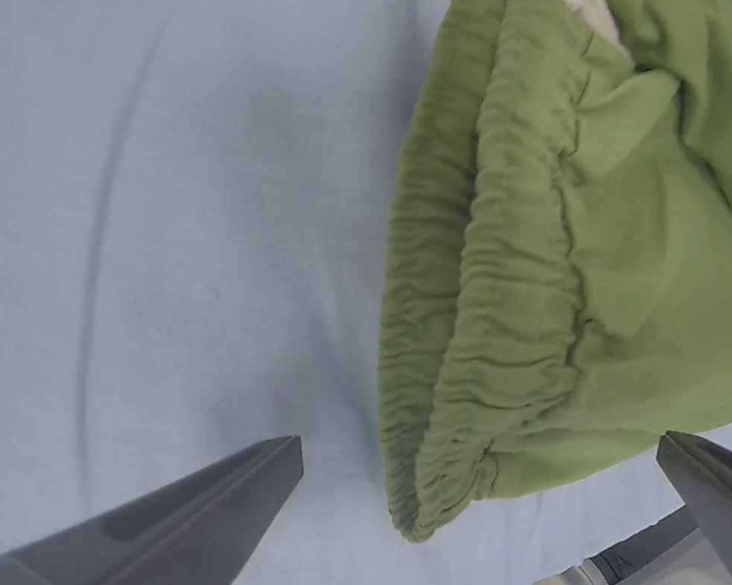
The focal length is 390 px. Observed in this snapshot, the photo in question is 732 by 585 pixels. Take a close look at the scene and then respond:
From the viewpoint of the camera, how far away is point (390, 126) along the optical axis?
0.11m

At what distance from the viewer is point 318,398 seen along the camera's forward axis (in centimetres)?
10.9

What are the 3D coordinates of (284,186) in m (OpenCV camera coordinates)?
(-0.022, -0.028, 0.103)

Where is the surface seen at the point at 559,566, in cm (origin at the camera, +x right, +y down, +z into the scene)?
(8.0, 13.1, 14.5)

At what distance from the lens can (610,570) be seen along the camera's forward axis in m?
0.23

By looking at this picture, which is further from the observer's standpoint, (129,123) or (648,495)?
(648,495)

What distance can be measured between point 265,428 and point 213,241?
5.0cm

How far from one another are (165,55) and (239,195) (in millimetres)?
43

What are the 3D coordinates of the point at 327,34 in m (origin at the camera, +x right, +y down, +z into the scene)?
(-0.015, -0.074, 0.101)

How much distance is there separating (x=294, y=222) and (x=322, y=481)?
7.3cm

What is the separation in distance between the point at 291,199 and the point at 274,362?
0.04 metres

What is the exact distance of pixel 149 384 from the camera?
96 millimetres

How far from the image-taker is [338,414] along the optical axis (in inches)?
4.37

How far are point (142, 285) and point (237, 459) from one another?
0.155ft

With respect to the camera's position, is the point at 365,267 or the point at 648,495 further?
the point at 648,495

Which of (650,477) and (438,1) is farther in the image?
(650,477)

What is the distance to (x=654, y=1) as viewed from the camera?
9.8cm

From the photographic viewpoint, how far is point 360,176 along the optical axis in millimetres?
108

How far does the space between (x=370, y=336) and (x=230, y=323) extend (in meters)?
0.04

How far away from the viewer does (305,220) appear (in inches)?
4.14

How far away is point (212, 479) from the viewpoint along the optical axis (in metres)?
0.08
